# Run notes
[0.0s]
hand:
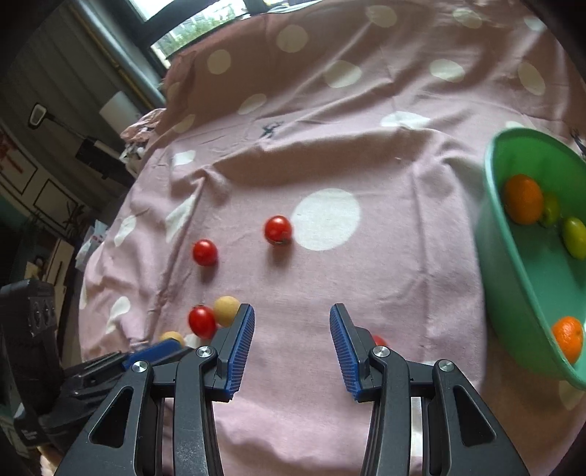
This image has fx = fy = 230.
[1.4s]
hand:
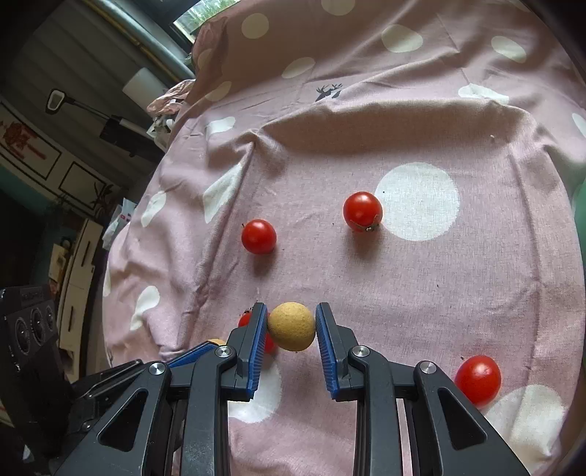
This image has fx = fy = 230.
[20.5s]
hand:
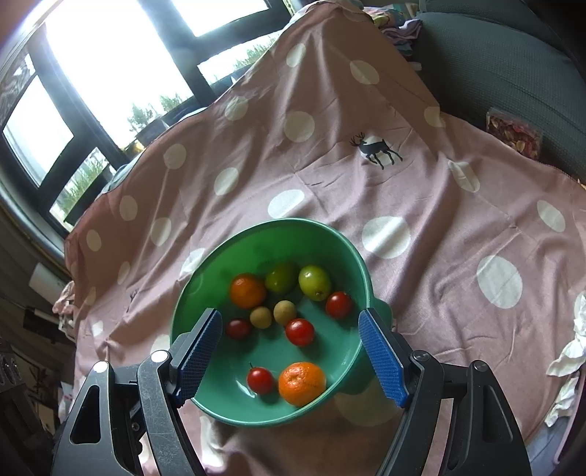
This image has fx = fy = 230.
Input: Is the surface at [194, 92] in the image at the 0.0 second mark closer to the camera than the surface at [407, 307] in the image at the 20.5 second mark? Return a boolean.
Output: false
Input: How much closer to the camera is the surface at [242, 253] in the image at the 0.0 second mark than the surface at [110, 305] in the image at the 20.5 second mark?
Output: 224 millimetres
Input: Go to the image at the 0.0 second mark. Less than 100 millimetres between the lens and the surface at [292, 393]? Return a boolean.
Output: false
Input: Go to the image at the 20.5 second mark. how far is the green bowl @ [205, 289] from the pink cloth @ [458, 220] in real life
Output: 343 millimetres
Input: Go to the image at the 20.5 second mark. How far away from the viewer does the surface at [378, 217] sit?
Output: 292 millimetres
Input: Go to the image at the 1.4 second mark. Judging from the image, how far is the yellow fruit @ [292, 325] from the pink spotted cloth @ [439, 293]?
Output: 92 millimetres
